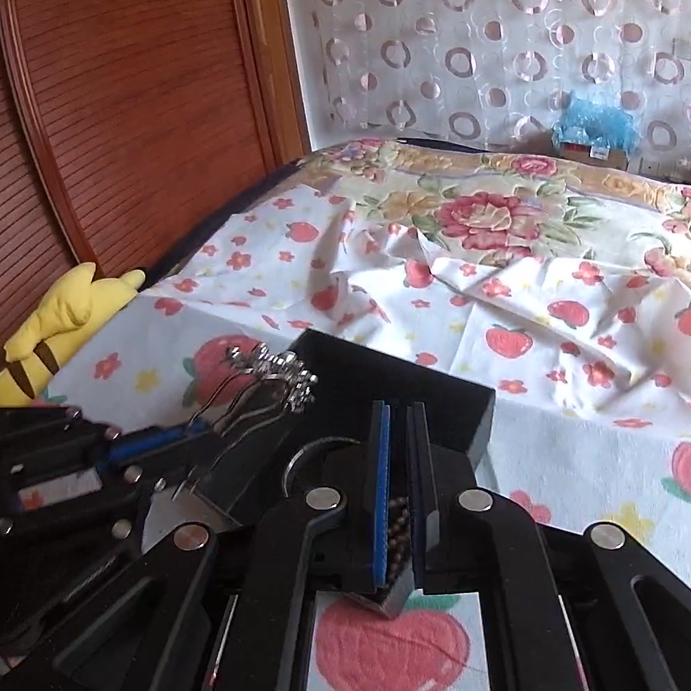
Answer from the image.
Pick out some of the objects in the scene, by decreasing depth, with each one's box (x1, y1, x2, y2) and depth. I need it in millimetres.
- blue plastic bag: [552, 92, 639, 155], 1602 mm
- black open box: [198, 329, 495, 614], 261 mm

